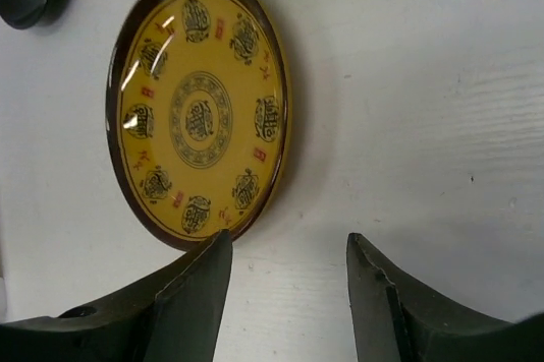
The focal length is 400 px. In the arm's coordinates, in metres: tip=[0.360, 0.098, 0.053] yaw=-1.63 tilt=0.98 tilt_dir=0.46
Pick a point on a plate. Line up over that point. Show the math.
Plate: pixel (199, 96)
Going straight down, the gripper lands at: (345, 228)
Error right in the picture ≈ -0.092 m
Error up in the picture ≈ 0.068 m
Picture right, in the arm's axes = (cos(yaw), sin(yaw)) = (cos(-1.63), sin(-1.63)) = (-0.059, -0.998)
Picture up, in the arm's axes = (-sin(yaw), cos(yaw)) = (0.998, -0.059)
Move = error right · picture right + error up · picture up = -0.092 · (-0.059, -0.998) + 0.068 · (0.998, -0.059) = (0.073, 0.088) m
New position = tip + move = (0.360, 0.098) + (0.073, 0.088) = (0.433, 0.186) m
Length of the move = √(0.073² + 0.088²) = 0.114 m
Lined up to begin with (within 0.02 m)? 0.114 ≥ 0.02, so no
